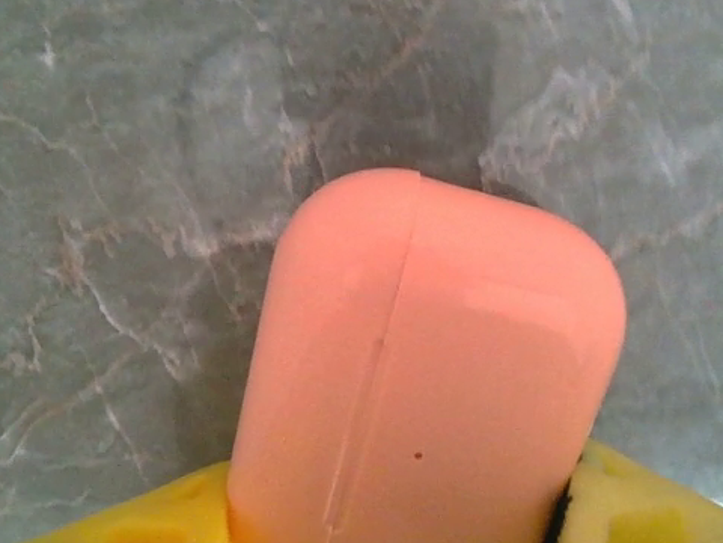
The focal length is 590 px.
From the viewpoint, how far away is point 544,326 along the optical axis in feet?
0.21

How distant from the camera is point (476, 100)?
78mm

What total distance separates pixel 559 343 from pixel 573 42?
0.129ft

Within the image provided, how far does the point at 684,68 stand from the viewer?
76mm

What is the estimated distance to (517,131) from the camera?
7.9cm

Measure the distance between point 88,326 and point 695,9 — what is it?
9.5 centimetres

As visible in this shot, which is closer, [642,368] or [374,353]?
[374,353]

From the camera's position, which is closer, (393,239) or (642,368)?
(393,239)

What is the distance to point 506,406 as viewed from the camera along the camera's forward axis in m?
0.07

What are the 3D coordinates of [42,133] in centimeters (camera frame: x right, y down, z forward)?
(-4.4, -1.9, 8.2)

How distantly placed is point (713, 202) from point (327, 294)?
0.06 meters

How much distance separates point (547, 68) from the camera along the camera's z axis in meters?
0.08

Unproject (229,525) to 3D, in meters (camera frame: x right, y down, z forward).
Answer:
(-0.017, 0.033, 0.077)

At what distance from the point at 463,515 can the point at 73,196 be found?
0.222ft

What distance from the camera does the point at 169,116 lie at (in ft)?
0.26

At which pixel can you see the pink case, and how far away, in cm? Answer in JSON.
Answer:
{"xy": [428, 403], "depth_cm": 6.8}

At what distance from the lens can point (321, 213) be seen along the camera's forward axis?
0.217 feet
